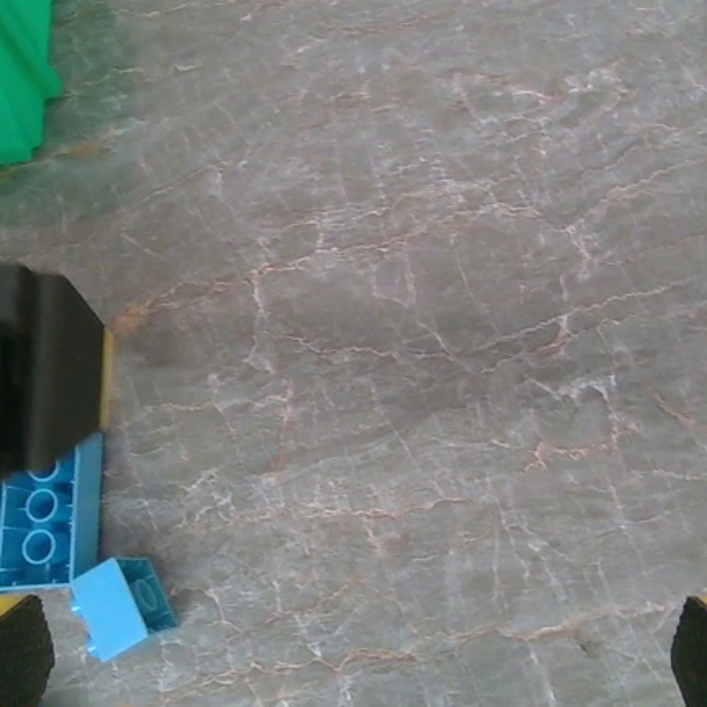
With fingers that open to 0.08 meters, is the small blue block located at 120,603 too wide for the gripper to close around it? -> No.
Tell me which way the small blue block located at 120,603 should move sideways to be centred in the frame. -> Right.
